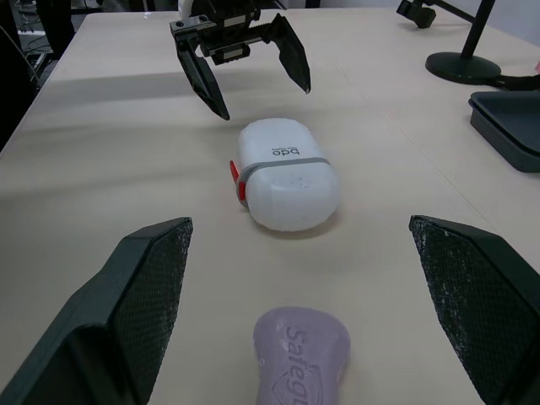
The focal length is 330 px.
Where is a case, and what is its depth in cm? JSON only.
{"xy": [285, 173], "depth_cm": 22.4}
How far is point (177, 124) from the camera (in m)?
0.341
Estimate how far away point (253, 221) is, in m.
0.245
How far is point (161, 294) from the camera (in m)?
0.075
